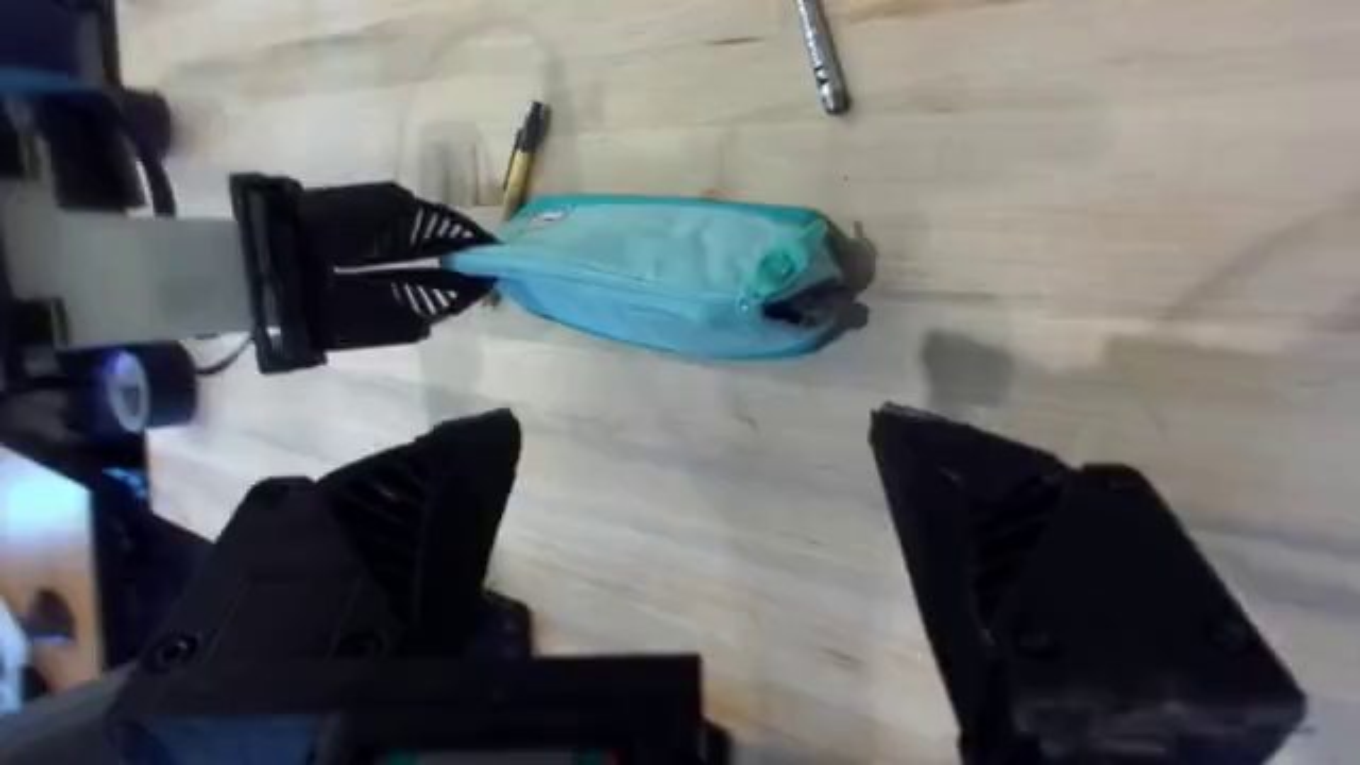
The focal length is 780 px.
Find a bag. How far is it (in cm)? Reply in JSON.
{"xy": [695, 277], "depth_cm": 35.8}
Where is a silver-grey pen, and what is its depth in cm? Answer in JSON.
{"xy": [834, 94], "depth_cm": 39.0}
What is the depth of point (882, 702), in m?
0.421
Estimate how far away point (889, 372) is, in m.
0.398
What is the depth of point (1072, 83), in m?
0.338
